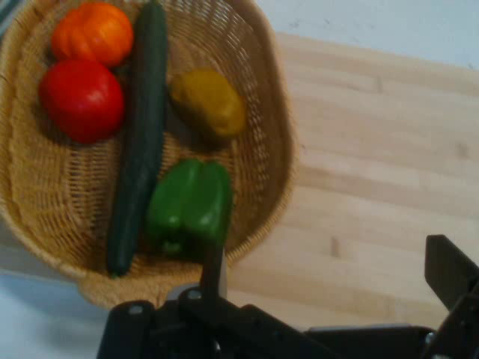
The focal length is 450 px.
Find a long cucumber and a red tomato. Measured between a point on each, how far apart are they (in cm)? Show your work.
Long cucumber: pixel (138, 138), depth ≈ 41.4 cm
Red tomato: pixel (81, 99), depth ≈ 41.4 cm
Gap in the image plane ≈ 6.2 cm
Depth gap = 41.4 - 41.4 = 0.0 cm
Total distance = √(gap in the image plane² + depth gap²) = √(6.2² + 0.0²) = 6.2 cm
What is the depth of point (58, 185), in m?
0.432
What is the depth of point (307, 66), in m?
0.557
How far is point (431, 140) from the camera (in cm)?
52.1
